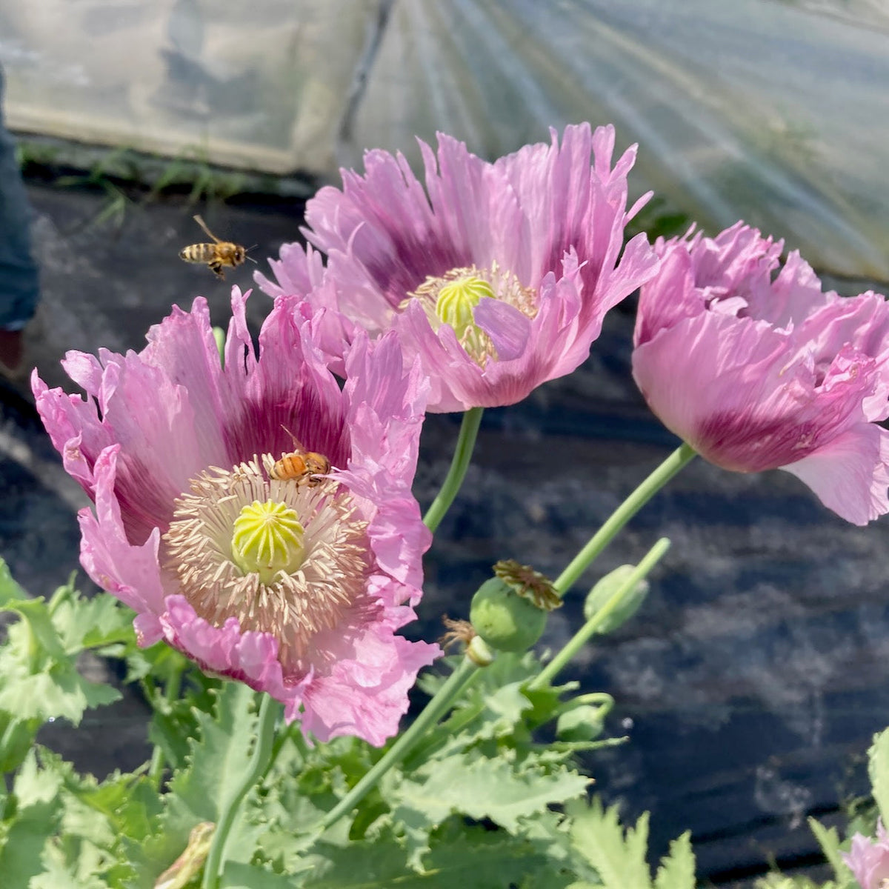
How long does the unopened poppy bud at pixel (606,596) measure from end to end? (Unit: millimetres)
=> 20 mm
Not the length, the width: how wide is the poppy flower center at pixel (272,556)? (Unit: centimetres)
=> 4.9 cm
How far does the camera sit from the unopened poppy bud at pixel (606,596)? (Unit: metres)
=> 0.356 m
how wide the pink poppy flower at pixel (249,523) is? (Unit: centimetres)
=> 9.6 cm
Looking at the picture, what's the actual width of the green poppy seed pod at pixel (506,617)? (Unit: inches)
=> 0.6 in
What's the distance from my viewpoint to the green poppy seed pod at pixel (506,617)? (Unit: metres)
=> 0.278 m
